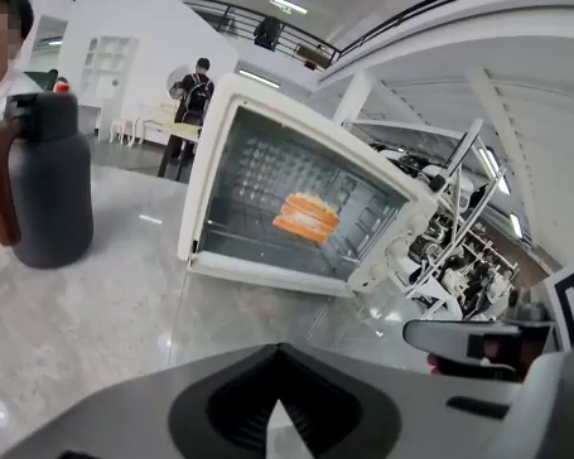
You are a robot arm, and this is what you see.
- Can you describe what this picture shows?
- A gripper's camera looks across a shiny grey surface at a white toaster oven with an orange and white item showing through its front, with a dark jug to the left and a person standing in the large room behind.
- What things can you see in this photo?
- White appliance, dark jug, people, tables, gripper, shelves
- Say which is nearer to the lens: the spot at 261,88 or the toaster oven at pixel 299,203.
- The spot at 261,88.
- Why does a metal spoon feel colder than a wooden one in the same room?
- Metal conducts heat away from your hand faster than wood does.
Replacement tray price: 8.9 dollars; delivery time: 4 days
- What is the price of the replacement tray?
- The replacement tray costs 8.9 dollars.
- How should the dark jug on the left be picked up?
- Grip it firmly by its brown handle and keep it upright in case there is liquid inside.
